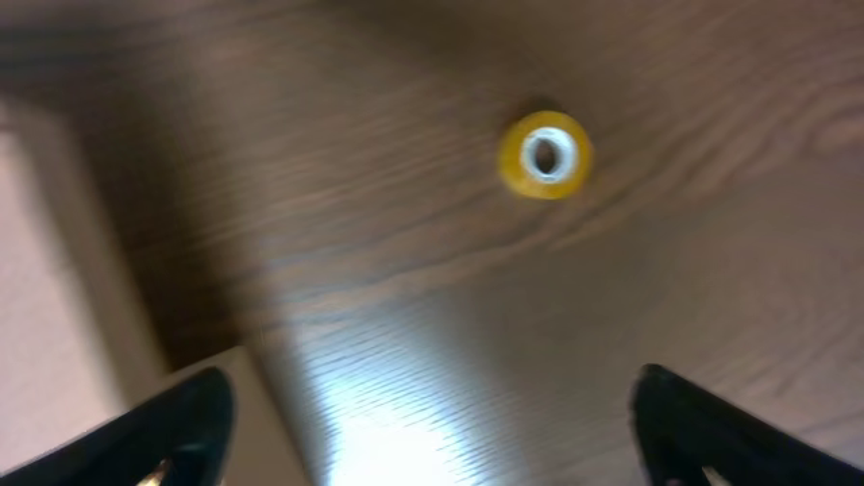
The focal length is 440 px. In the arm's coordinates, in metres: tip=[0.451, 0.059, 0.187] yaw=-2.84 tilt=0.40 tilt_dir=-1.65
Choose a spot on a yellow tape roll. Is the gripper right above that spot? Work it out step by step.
Yellow tape roll: at (542, 181)
Where the gripper would land: (383, 275)
Offset right in the image ~ 0.101 m
Offset up in the image ~ 0.062 m
Image right, in the arm's axes = (cos(yaw), sin(yaw)) = (cos(-2.84), sin(-2.84)) = (-0.955, -0.297)
Image up, in the arm's axes = (-sin(yaw), cos(yaw)) = (0.297, -0.955)
Move = offset right * image right + offset up * image up = 0.101 * (-0.955, -0.297) + 0.062 * (0.297, -0.955) = (-0.078, -0.089) m
Target = tip + move = (0.451, 0.059) + (-0.078, -0.089) = (0.373, -0.030) m
Length of the move = sqrt((-0.078)**2 + (-0.089)**2) = 0.118 m
Lined up (within 0.02 m)? 0.118 >= 0.02, so no
